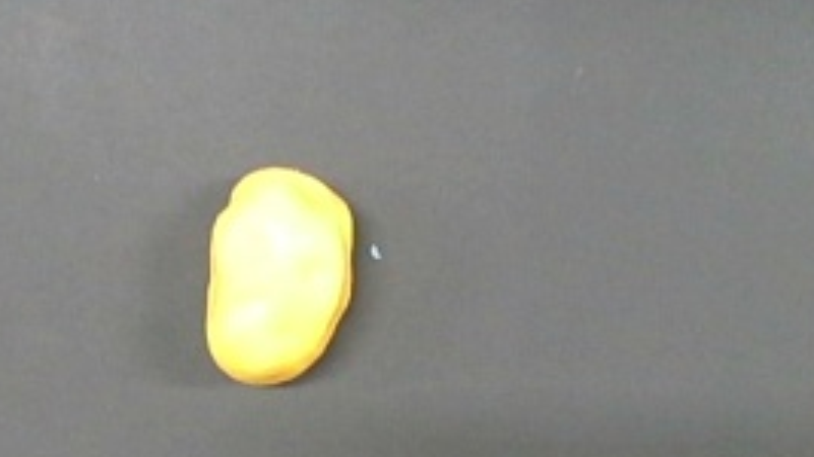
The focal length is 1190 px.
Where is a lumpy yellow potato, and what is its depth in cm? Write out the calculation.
Position in the image: (282, 239)
Edge pixels: (274, 383), (285, 170)
Apparent size = √((285 − 274)² + (383 − 170)²) = 213 px
True size ≈ 9.1 cm
Distance = focal length × true size ÷ apparent size = 1190 × 9.1 ÷ 213 = 50.8 cm
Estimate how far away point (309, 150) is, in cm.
53.5
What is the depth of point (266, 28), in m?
0.526
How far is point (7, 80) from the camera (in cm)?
53.2
